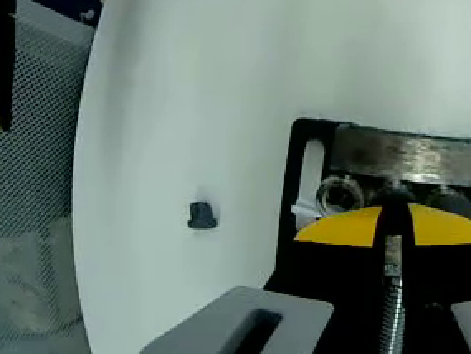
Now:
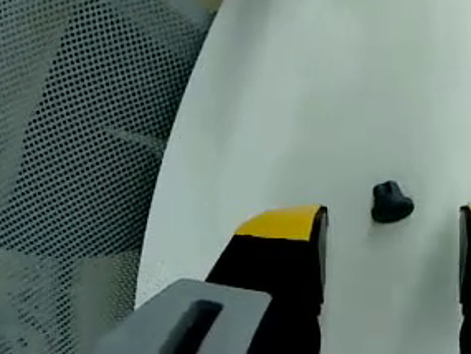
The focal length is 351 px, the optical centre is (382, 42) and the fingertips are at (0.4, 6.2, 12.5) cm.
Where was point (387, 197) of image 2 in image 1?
[197, 215]
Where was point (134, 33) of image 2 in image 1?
[38, 65]
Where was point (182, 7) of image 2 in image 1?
[70, 35]
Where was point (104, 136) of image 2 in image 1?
[36, 142]
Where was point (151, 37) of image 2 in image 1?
[50, 63]
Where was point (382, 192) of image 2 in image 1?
[194, 210]
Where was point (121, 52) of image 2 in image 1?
[32, 80]
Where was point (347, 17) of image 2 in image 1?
[193, 43]
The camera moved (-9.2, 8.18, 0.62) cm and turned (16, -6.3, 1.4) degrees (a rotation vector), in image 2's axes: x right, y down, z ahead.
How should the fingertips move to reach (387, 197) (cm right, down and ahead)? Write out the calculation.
In image 1: (197, 215)
Lens distortion: too large to triangulate
Depth ≈ 13.7 cm
Right of the camera ≈ 0.2 cm
Down from the camera ≈ 6.5 cm
From the fingertips = (right, down, depth) - fingertips = (0.2, 6.5, 13.7) - (0.4, 6.2, 12.5) = (-0.2, 0.3, 1.2) cm
Between the fingers? maybe
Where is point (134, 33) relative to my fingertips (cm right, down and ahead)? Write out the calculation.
In image 1: (38, 65)
Lens distortion: too large to triangulate
Depth ≈ 18.7 cm
Right of the camera ≈ -16.2 cm
Down from the camera ≈ -0.6 cm
From the fingertips = (right, down, depth) - fingertips = (-16.2, -0.6, 18.7) - (0.4, 6.2, 12.5) = (-16.6, -6.8, 6.2) cm
Between the fingers? no
